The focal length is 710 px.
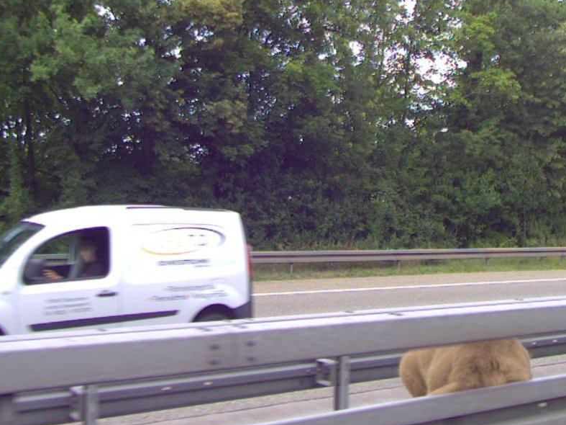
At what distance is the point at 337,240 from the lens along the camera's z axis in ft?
30.9

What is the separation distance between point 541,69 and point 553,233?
6.47 meters

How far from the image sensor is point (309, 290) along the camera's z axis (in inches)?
355

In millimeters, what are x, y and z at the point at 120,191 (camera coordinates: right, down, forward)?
(-4608, -570, 19784)

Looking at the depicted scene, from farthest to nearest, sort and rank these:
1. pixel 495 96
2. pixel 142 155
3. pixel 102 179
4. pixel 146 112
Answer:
pixel 495 96
pixel 142 155
pixel 102 179
pixel 146 112

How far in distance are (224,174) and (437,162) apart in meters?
9.19

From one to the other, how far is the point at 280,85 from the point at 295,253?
12.3 m

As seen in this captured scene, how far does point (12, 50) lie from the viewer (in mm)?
16497

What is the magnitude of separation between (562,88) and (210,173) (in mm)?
15227

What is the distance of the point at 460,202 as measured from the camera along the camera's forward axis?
27.3 m

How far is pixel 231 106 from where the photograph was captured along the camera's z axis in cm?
1921

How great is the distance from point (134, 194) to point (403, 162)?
11.3 m

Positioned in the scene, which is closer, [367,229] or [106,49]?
[106,49]

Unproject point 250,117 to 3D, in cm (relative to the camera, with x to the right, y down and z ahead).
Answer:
(-95, -265, 2042)

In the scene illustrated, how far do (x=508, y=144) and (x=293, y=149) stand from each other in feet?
34.3

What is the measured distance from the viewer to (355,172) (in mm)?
25594

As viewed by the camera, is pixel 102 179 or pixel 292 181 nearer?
pixel 102 179

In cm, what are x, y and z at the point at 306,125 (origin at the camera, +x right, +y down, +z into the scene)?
(67, -250, 2128)

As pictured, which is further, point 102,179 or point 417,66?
point 417,66

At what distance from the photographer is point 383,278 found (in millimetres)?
18980

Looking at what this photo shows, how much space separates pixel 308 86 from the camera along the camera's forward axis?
69.6 ft

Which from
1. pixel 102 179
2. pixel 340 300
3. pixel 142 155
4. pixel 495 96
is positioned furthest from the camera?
pixel 495 96

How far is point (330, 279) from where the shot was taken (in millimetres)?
9242
